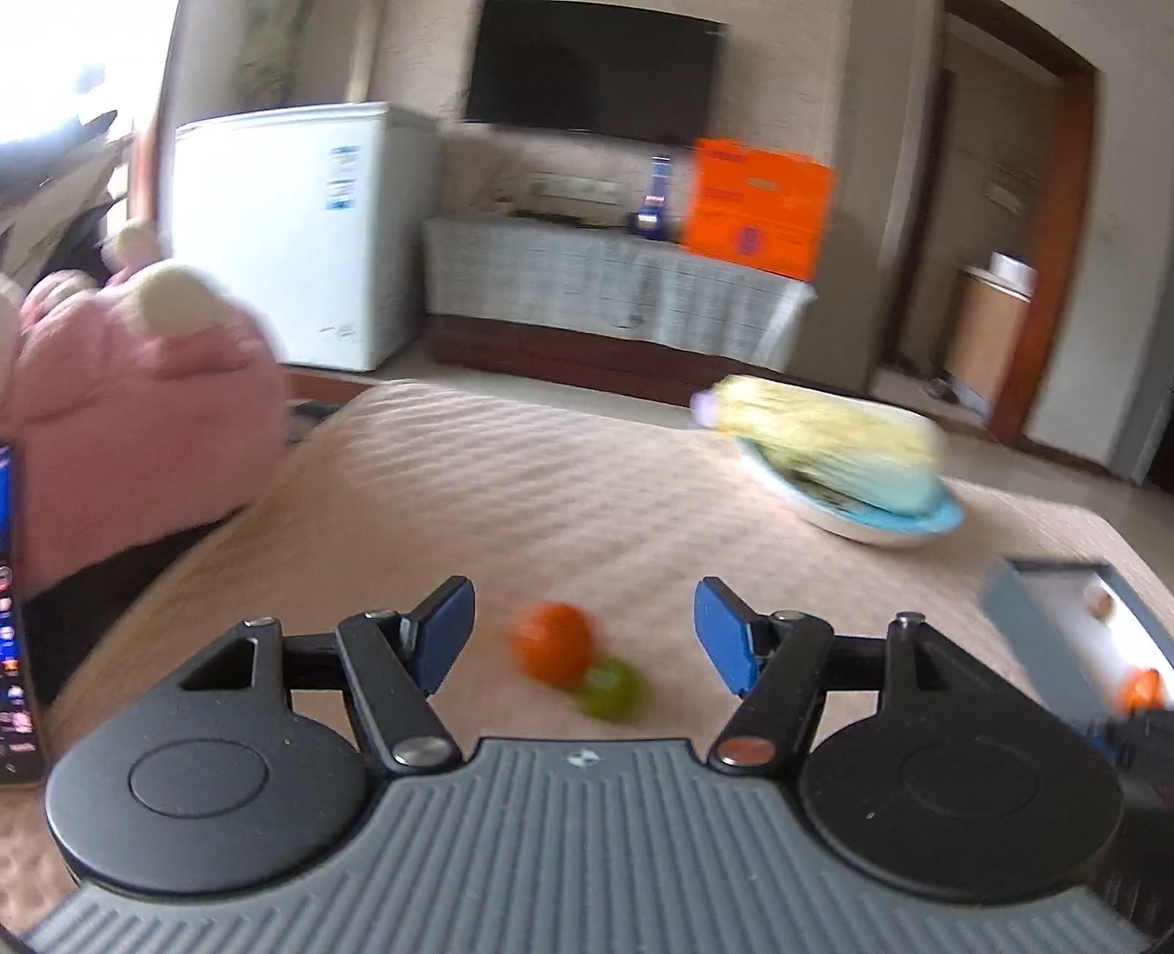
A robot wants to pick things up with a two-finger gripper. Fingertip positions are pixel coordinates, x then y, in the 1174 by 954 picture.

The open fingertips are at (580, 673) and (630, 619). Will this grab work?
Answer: No

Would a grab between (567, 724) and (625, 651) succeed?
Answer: Yes

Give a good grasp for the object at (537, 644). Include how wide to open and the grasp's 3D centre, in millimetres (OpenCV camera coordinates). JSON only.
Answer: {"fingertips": [[550, 709], [603, 634]], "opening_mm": 55, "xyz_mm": [-3, 97, 242]}

